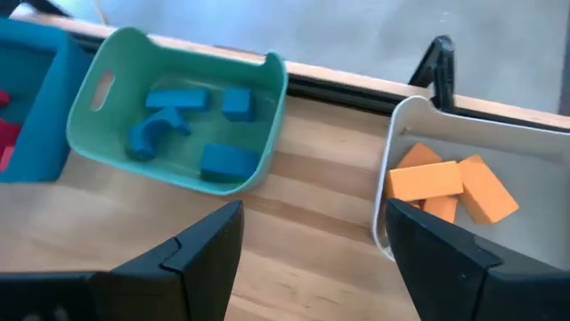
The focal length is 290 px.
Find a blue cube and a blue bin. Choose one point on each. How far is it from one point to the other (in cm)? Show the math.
Blue cube: at (238, 103), depth: about 32.0 cm
Blue bin: at (40, 110), depth: about 31.7 cm
Offset in the image plane: about 22.0 cm
Depth offset = 32.0 - 31.7 = 0.3 cm
Distance = sqrt(offset in the image plane^2 + depth offset^2) = sqrt(22.0^2 + 0.3^2) = 22.0 cm
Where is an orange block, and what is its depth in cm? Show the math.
Position in the image: (490, 203)
Edge pixels: (460, 161), (500, 219)
Apparent size = sqrt((500 - 460)^2 + (219 - 161)^2) = 70 px
Actual size: about 6.2 cm
Depth = focal length * actual size / apparent size = 290 * 6.2 / 70 = 25.7 cm
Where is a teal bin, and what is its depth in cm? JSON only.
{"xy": [137, 66], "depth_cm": 33.9}
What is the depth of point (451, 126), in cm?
28.3
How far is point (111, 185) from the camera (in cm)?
35.4
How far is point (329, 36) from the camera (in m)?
1.356
